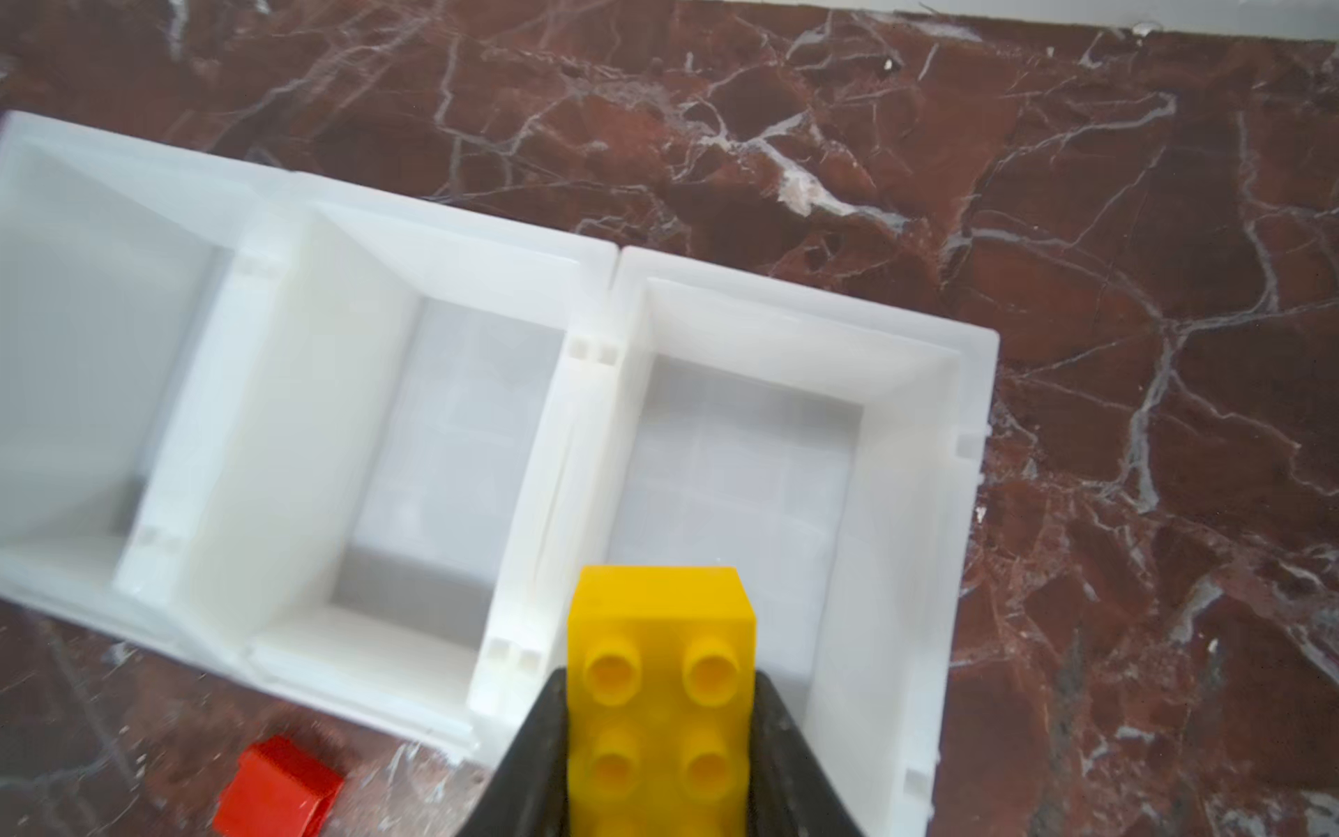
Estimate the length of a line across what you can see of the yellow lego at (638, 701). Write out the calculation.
Real size ≈ 3.0 cm
Opposite edges: (567, 700), (752, 703)
Size in pixels = √((752 − 567)² + (703 − 700)²) = 185 px
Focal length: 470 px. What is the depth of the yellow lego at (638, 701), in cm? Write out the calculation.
Distance = focal length × real size ÷ size in pixels = 470 × 3.0 ÷ 185 = 7.6 cm
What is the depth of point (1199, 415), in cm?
21.1
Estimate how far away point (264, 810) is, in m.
0.199
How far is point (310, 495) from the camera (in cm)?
19.2
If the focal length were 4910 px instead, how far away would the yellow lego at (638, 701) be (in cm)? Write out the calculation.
Distance = focal length × real size ÷ size in pixels = 4910 × 3.0 ÷ 185 = 79.6 cm
